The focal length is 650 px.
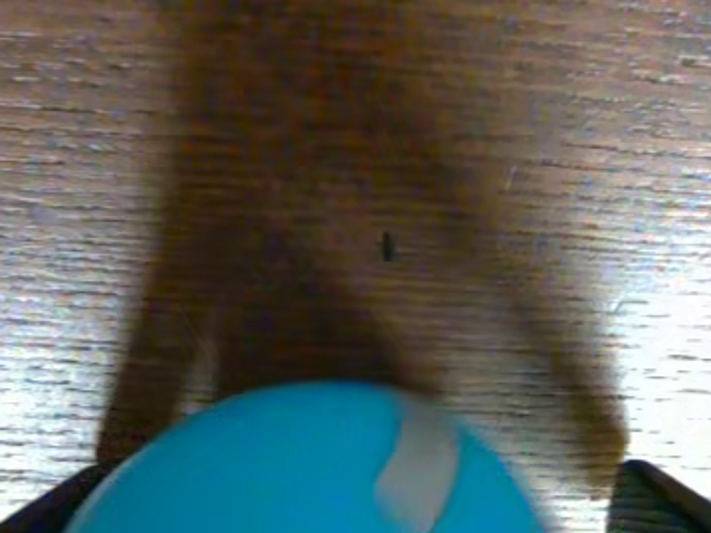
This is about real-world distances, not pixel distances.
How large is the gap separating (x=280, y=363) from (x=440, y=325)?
0.023 m

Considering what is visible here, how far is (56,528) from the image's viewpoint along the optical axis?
7.6 centimetres

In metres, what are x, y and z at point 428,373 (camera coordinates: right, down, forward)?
(0.010, 0.015, 0.091)

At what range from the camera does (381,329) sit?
88 mm

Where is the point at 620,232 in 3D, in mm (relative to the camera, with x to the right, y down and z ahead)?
(34, -4, 81)

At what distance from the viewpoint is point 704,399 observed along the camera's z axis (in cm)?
9.3

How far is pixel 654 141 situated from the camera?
0.248 ft

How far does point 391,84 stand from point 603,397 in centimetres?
5.5

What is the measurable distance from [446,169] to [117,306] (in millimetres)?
47

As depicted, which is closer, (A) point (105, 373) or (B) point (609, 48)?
(B) point (609, 48)

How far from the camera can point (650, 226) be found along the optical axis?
81mm

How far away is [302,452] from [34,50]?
5.3 cm

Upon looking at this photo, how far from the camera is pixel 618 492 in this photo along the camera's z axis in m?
0.091

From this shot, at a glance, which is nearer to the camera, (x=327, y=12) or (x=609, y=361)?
(x=327, y=12)

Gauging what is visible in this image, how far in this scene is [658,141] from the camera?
0.076 meters

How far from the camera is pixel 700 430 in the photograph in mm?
96

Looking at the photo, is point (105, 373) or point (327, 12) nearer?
point (327, 12)

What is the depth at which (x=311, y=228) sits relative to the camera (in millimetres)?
81

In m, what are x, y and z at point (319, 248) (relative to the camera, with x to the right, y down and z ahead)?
(-0.005, -0.002, 0.082)
